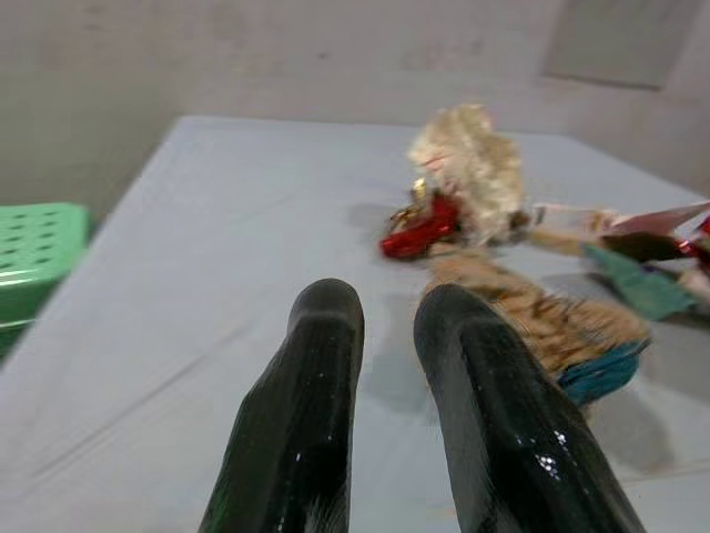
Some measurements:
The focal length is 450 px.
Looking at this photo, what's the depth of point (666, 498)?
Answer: That's 7.8 inches.
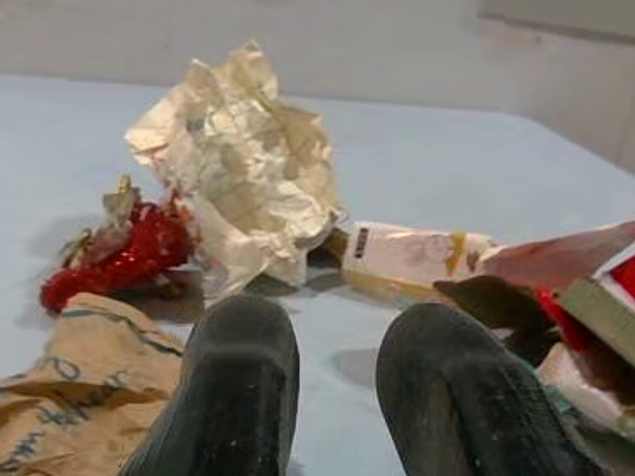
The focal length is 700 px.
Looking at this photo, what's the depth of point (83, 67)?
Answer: That's 33.2 inches.
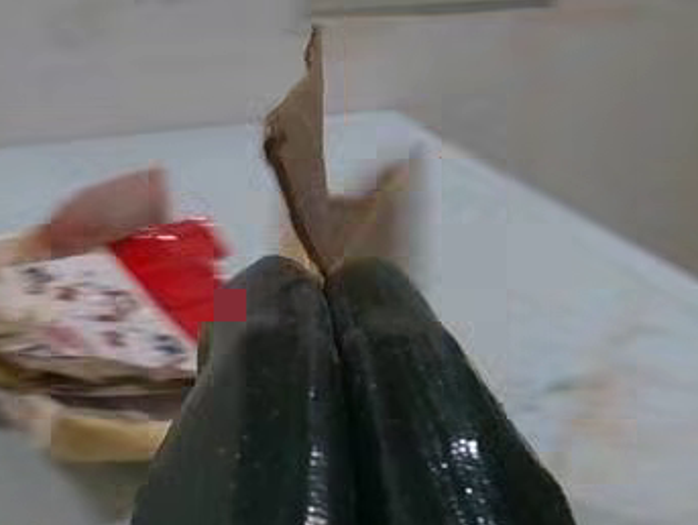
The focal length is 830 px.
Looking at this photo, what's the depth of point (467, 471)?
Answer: That's 2.6 inches.
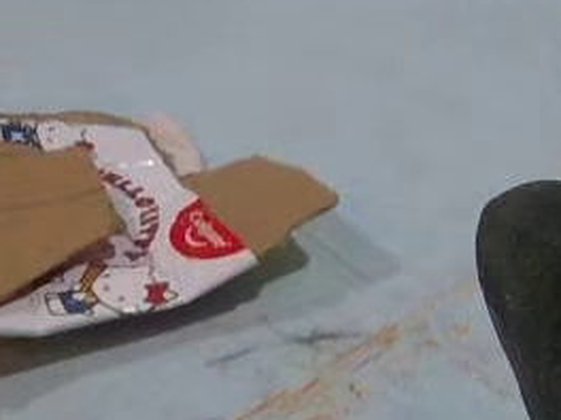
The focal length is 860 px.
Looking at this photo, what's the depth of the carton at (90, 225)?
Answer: That's 9.9 inches.
